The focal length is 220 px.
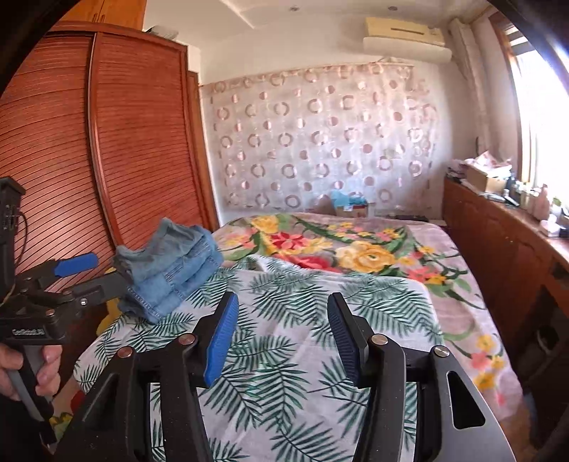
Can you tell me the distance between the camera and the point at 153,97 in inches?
31.85

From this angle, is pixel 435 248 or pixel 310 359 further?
pixel 435 248

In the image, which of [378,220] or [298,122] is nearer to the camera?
[378,220]

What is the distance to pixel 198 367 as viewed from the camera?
0.07 m

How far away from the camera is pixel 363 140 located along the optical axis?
69.15 inches

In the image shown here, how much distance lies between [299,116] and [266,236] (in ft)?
4.17

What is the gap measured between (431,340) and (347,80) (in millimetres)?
2087

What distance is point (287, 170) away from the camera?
6.792 feet

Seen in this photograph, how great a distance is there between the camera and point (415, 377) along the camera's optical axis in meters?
0.06

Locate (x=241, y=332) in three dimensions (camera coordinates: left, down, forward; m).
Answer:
(0.075, 0.163, 0.371)

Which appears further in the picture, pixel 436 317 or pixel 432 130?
pixel 432 130

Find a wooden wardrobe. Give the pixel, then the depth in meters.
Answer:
(106, 159), 0.645 meters

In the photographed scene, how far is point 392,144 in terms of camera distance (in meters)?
1.68

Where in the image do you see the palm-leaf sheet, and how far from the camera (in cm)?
(302, 355), 31.2 cm

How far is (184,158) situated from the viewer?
1.16 m

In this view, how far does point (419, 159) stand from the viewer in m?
1.64

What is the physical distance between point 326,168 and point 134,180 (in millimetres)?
1643

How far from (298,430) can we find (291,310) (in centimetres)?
23.7

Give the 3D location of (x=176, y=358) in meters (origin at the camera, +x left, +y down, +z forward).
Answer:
(0.039, 0.043, 0.066)
